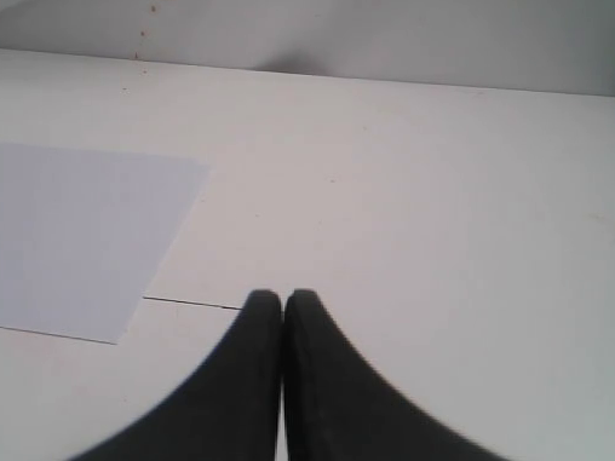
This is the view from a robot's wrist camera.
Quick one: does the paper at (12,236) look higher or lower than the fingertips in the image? higher
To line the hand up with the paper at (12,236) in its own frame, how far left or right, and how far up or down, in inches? 7.2 in left and 4.0 in down
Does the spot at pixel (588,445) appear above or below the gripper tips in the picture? below
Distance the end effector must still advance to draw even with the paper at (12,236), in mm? 290 mm
